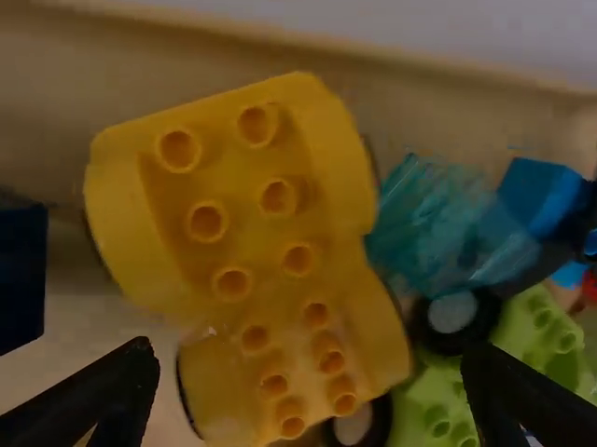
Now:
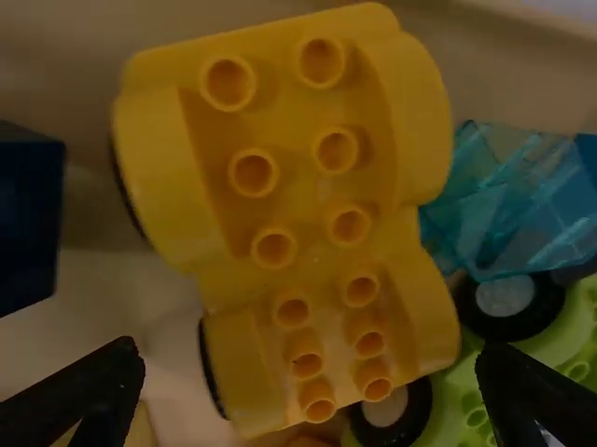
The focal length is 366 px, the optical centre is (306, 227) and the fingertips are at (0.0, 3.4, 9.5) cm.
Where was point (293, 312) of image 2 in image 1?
[255, 339]
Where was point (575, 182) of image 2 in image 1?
[495, 207]
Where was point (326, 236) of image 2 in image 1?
[279, 269]
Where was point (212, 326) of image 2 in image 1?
[184, 354]
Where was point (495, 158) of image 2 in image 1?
[429, 187]
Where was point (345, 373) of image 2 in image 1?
[312, 392]
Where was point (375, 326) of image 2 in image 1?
[334, 346]
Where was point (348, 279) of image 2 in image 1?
[303, 306]
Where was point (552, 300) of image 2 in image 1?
[489, 315]
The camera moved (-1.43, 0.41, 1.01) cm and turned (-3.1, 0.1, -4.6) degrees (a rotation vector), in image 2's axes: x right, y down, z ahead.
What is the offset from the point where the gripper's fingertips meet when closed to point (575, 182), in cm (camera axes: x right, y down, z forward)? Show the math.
In image 1: (495, 207)
Lens distortion: small
Corrected for the turn = (495, 207) rotated by (3.1, -0.1, 4.6) degrees = (497, 202)
Parallax in x = 497 - 575 = -78 px
Pixels from centre = 497 - 306 = 191 px
Depth = (focal length * move right - pixels from centre * move ahead) / parallax = (366 * (-1.43) - 191 * 1.01) / (-78) = (-523.38 - 192.91) / (-78) = -716.29 / (-78) = 9.2 cm
Right of the camera = (x - centre x) * depth / focal length = (575 - 306) * 9.2 / 366 = 6.8 cm
Down from the camera = (y - centre y) * depth / focal length = (182 - 227) * 9.2 / 366 = -1.1 cm
From the fingertips = (right, down, depth) - fingertips = (6.8, -1.1, 9.2) - (0.0, 3.4, 9.5) = (6.8, -4.5, -0.3) cm
Between the fingers? no
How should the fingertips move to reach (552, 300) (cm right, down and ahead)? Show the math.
In image 1: (489, 315)
Lens distortion: small
Corrected for the turn = (489, 315) rotated by (3.1, -0.1, 4.6) degrees = (479, 308)
Parallax in x = 479 - 552 = -73 px
Pixels from centre = 479 - 306 = 173 px
Depth = (focal length * move right - pixels from centre * move ahead) / parallax = (366 * (-1.43) - 173 * 1.01) / (-73) = (-523.38 - 174.73) / (-73) = -698.11 / (-73) = 9.6 cm
Right of the camera = (x - centre x) * depth / focal length = (552 - 306) * 9.6 / 366 = 6.5 cm
Down from the camera = (y - centre y) * depth / focal length = (300 - 227) * 9.6 / 366 = 1.9 cm
From the fingertips = (right, down, depth) - fingertips = (6.5, 1.9, 9.6) - (0.0, 3.4, 9.5) = (6.5, -1.5, 0.1) cm
Between the fingers? no
